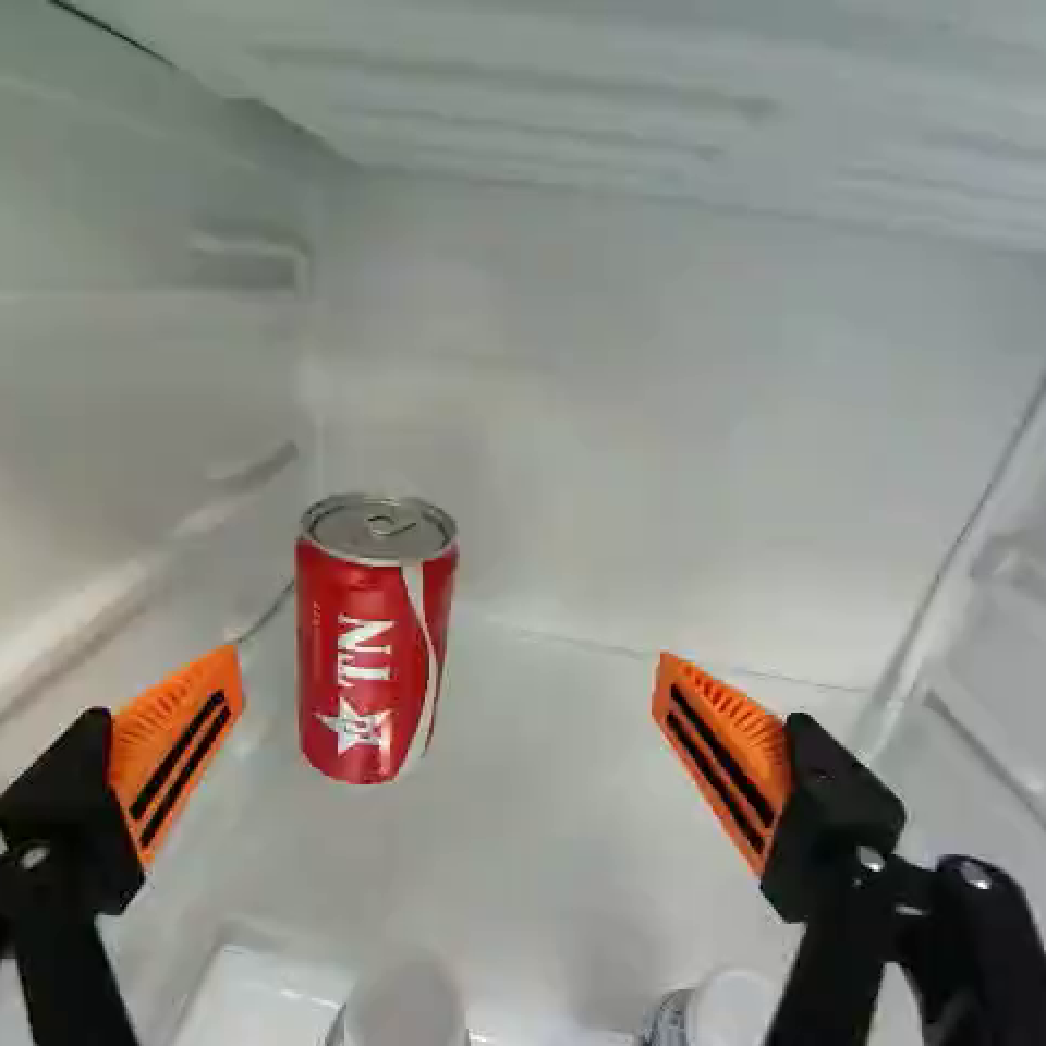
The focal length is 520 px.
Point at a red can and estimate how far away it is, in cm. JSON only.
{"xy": [375, 639], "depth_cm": 17.1}
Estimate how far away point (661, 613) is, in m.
0.313
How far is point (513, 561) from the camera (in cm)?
31.4
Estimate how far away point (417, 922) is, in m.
0.323
